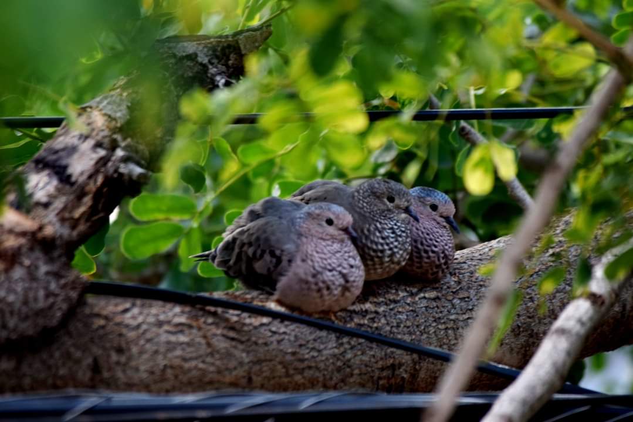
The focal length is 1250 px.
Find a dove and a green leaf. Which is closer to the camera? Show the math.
Dove: at (293, 254), depth ≈ 79.5 cm
Green leaf: at (162, 207), depth ≈ 89.9 cm
Compare the depths: 79.5 < 89.9
Closer: dove
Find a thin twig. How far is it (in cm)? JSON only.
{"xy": [479, 140], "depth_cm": 98.1}
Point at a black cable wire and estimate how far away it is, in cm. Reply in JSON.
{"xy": [298, 319], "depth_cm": 76.6}
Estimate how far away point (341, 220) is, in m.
0.81
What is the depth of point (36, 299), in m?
0.71
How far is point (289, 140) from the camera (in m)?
0.86
